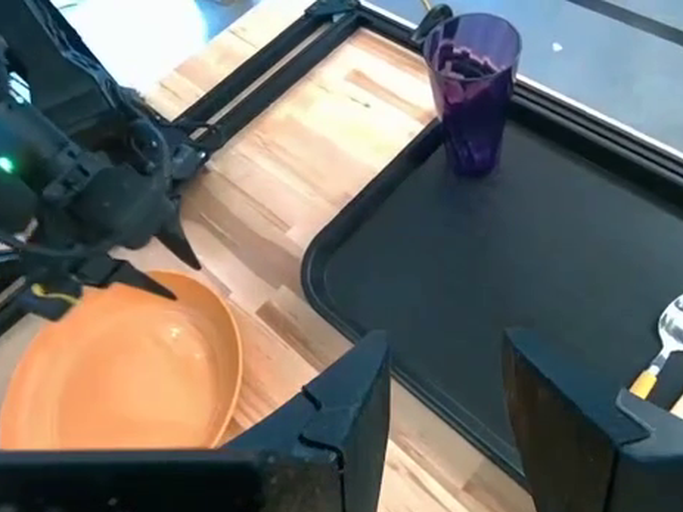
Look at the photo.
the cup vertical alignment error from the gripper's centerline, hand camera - up: 5.5 centimeters
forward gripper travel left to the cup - 37.7 centimeters
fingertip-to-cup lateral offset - right: 5.4 centimeters
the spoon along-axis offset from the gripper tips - 30.3 centimeters
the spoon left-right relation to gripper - right
